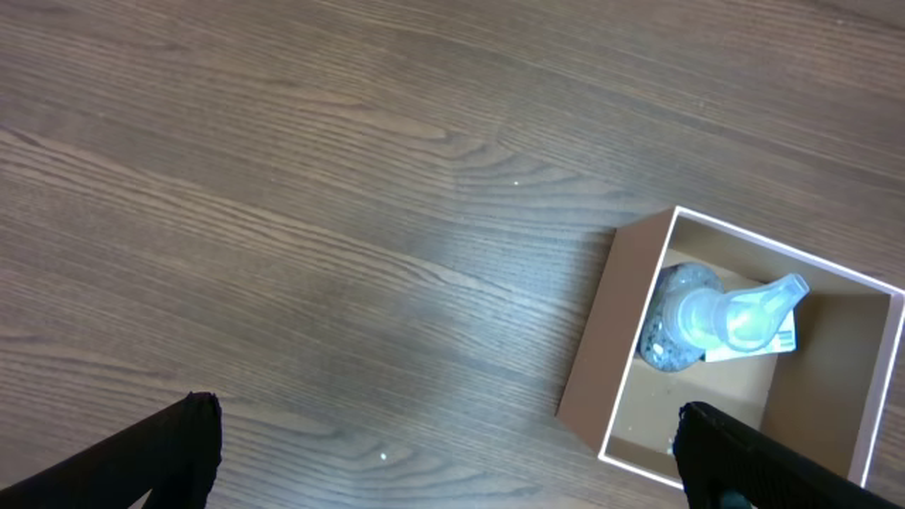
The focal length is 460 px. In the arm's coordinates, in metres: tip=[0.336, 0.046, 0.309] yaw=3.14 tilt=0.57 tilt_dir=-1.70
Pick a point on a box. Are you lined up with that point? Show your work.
Box: at (806, 395)
Going straight down, the gripper lands at: (423, 333)
Gap right in the image ≈ 0.323 m
Gap up in the image ≈ -0.047 m
Image right, in the arm's axes = (cos(yaw), sin(yaw)) = (cos(3.14), sin(3.14)) = (-1.000, 0.002)
Image up, in the arm's axes = (-sin(yaw), cos(yaw)) = (-0.002, -1.000)
Move = gap right · image right + gap up · image up = 0.323 · (-1.000, 0.002) + (-0.047) · (-0.002, -1.000) = (-0.323, 0.048) m
Goal = tip + move = (0.336, 0.046) + (-0.323, 0.048) = (0.013, 0.094) m
Length of the move = √((-0.323)² + 0.048²) = 0.327 m
Lined up (within 0.02 m)? 0.327 ≥ 0.02, so no
